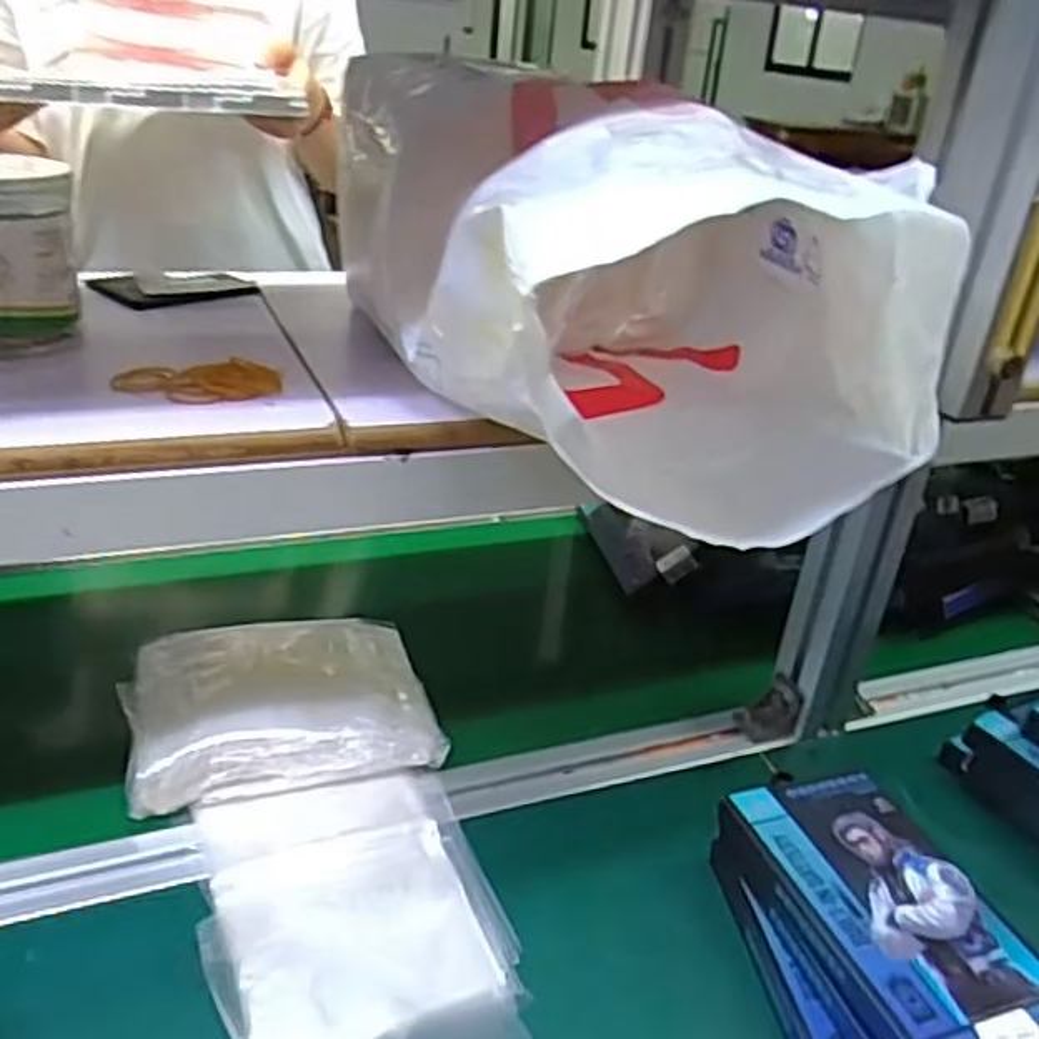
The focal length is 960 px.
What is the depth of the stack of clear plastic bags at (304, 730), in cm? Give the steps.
Endpoints: (126, 791), (446, 736)
Real size ≈ 20.4 cm
Size in the image = sqrt((446 - 126)^2 + (791 - 736)^2) = 325 px
Distance = focal length * real size / size in the image = 960 * 20.4 / 325 = 60.3 cm
